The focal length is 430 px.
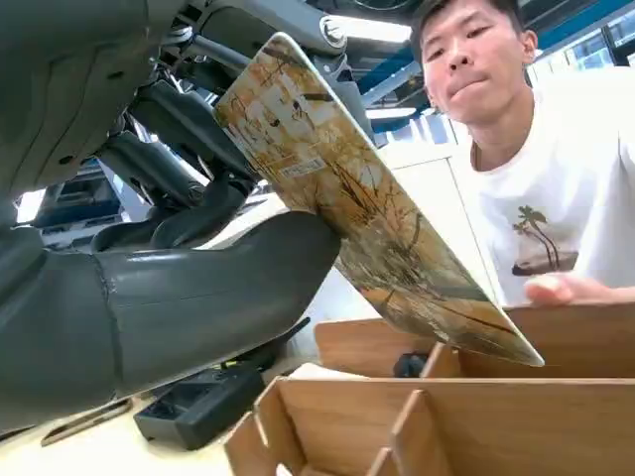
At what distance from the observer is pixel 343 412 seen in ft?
0.61

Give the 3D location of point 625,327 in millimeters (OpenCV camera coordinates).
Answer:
(89, 26, 121)

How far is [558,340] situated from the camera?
13.6cm

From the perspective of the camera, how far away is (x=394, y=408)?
0.16 metres

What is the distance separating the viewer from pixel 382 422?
0.556ft

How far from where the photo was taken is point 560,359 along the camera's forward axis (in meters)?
0.14

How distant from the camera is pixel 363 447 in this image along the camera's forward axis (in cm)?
18.2

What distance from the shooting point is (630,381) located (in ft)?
0.34

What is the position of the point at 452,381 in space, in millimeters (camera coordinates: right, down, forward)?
(46, 48, 142)

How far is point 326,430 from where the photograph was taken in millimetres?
198

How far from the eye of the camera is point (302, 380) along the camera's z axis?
203 mm
